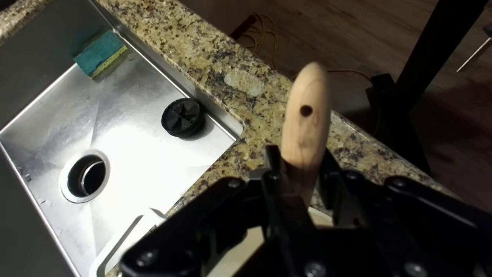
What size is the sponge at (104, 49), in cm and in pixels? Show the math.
True size ~ 11.0 cm
Edges: (82, 69), (118, 38)
Size in pixels = sqrt((118 - 82)**2 + (69 - 38)**2) = 48 px
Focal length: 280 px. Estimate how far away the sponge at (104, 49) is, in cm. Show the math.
Distance from the camera = focal length * true size / size in pixels = 280 * 11.0 / 48 = 64.2 cm
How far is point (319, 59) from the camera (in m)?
1.33
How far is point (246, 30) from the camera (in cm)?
146.2
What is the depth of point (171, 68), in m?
0.48
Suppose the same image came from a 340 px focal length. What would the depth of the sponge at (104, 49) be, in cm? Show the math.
Distance from the camera = focal length * true size / size in pixels = 340 * 11.0 / 48 = 77.9 cm
